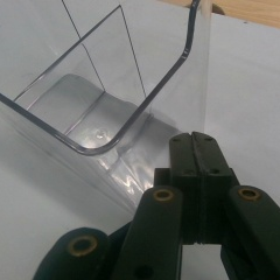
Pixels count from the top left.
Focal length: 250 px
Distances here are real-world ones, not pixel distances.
point-to-point distance point (275, 16)–point (147, 85): 14.9 centimetres.
point (278, 19) to point (74, 193) straight line: 23.4 centimetres.
point (275, 16) distance from viewpoint: 22.8 centimetres.
